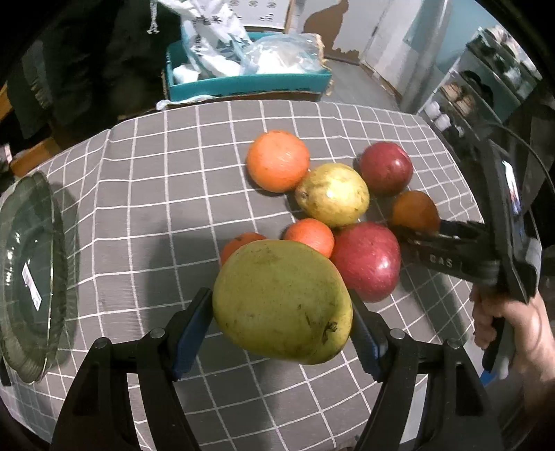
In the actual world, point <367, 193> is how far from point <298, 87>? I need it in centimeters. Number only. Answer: 34.4
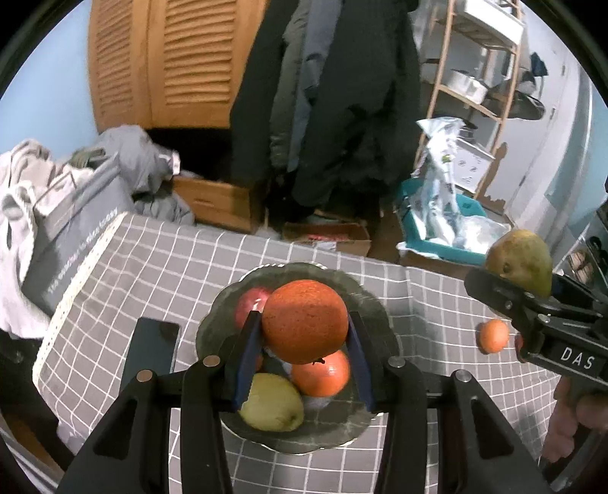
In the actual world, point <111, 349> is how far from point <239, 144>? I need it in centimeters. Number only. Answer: 52.9
